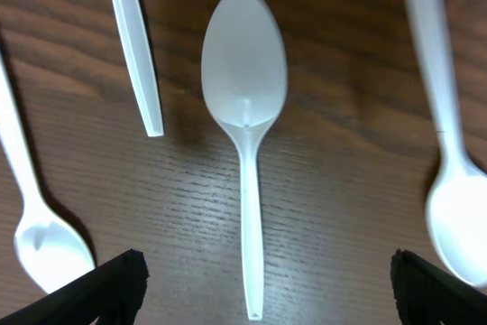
Prompt: Along the gripper's pointing direction, how far is the fingertip plane from the white spoon at (53, 254) in centimetres?
Response: About 4.7 cm, forward only.

Prompt: How far across, left or right, is the white spoon at (53, 254) from the jaws in centimetres?
Response: Close to 11.2 cm to the left.

